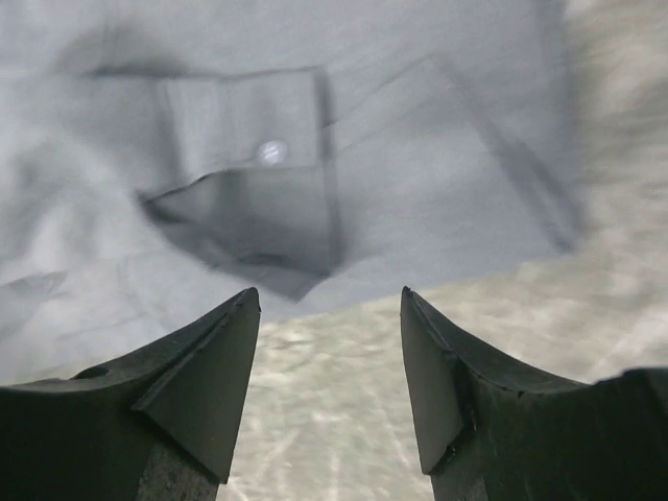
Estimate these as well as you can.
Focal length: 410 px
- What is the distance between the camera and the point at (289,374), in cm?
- 31.4 cm
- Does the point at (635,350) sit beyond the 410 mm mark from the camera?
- no
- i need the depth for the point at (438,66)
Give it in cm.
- 18.9 cm
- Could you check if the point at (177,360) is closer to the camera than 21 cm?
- yes
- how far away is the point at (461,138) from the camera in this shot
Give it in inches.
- 7.8 in
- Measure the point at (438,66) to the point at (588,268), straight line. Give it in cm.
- 12.7 cm
